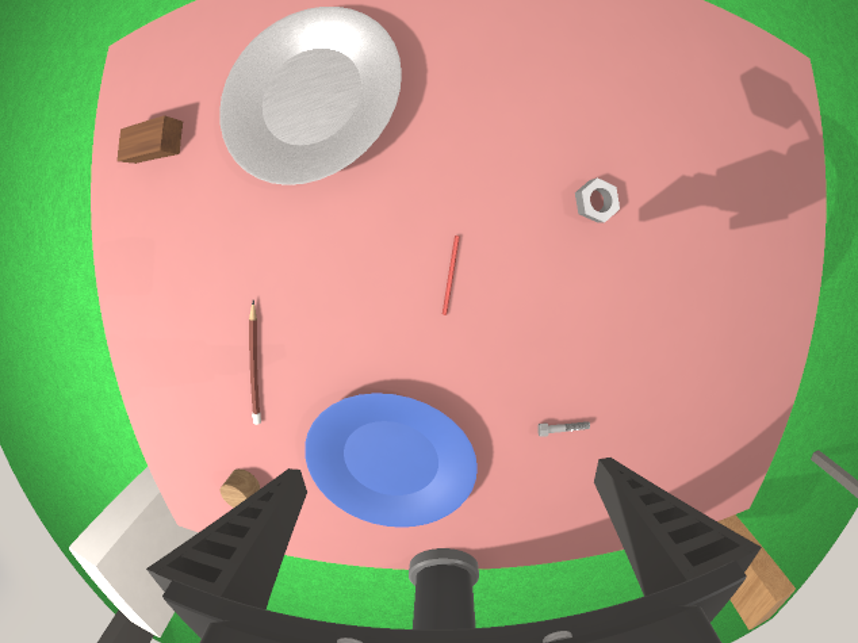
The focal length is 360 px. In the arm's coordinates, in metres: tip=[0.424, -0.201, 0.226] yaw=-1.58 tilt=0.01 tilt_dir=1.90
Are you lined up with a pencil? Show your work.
Pencil: pixel (253, 364)
Spot straight below the gripper: (448, 314)
Error right in the image ≈ -0.189 m
Error up in the image ≈ -0.043 m
Image right, in the arm's axes = (cos(yaw), sin(yaw)) = (cos(-1.58), sin(-1.58)) = (-0.009, -1.000)
Image up, in the arm's axes = (-sin(yaw), cos(yaw)) = (1.000, -0.009)
Move = error right * image right + error up * image up = -0.189 * (-0.009, -1.000) + (-0.043) * (1.000, -0.009) = (-0.041, 0.189) m
Target = tip + move = (0.424, -0.201) + (-0.041, 0.189) = (0.383, -0.012) m
Length of the move = sqrt((-0.041)^2 + 0.189^2) = 0.193 m
Lined up (within 0.02 m)? 0.193 >= 0.02, so no
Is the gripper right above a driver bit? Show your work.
Driver bit: pixel (451, 275)
Spot straight below the gripper: (448, 314)
Error right in the image ≈ 0.003 m
Error up in the image ≈ 0.033 m
Image right, in the arm's axes = (cos(yaw), sin(yaw)) = (cos(-1.58), sin(-1.58)) = (-0.009, -1.000)
Image up, in the arm's axes = (-sin(yaw), cos(yaw)) = (1.000, -0.009)
Move = error right * image right + error up * image up = 0.003 * (-0.009, -1.000) + 0.033 * (1.000, -0.009) = (0.033, -0.003) m
Target = tip + move = (0.424, -0.201) + (0.033, -0.003) = (0.457, -0.204) m
Length of the move = sqrt(0.033^2 + (-0.003)^2) = 0.033 m
Lined up (within 0.02 m)? 0.033 >= 0.02, so no
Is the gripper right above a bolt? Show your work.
Bolt: pixel (560, 428)
Spot straight below the gripper: (448, 314)
Error right in the image ≈ 0.103 m
Error up in the image ≈ -0.115 m
Image right, in the arm's axes = (cos(yaw), sin(yaw)) = (cos(-1.58), sin(-1.58)) = (-0.009, -1.000)
Image up, in the arm's axes = (-sin(yaw), cos(yaw)) = (1.000, -0.009)
Move = error right * image right + error up * image up = 0.103 * (-0.009, -1.000) + (-0.115) * (1.000, -0.009) = (-0.116, -0.102) m
Target = tip + move = (0.424, -0.201) + (-0.116, -0.102) = (0.308, -0.303) m
Length of the move = sqrt((-0.116)^2 + (-0.102)^2) = 0.154 m
Lined up (within 0.02 m)? 0.154 >= 0.02, so no
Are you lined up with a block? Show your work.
Block: pixel (150, 140)
Spot straight below the gripper: (448, 314)
Error right in the image ≈ -0.280 m
Error up in the image ≈ 0.184 m
Image right, in the arm's axes = (cos(yaw), sin(yaw)) = (cos(-1.58), sin(-1.58)) = (-0.009, -1.000)
Image up, in the arm's axes = (-sin(yaw), cos(yaw)) = (1.000, -0.009)
Move = error right * image right + error up * image up = -0.280 * (-0.009, -1.000) + 0.184 * (1.000, -0.009) = (0.187, 0.278) m
Target = tip + move = (0.424, -0.201) + (0.187, 0.278) = (0.611, 0.077) m
Length of the move = sqrt(0.187^2 + 0.278^2) = 0.335 m
Lined up (within 0.02 m)? 0.335 >= 0.02, so no
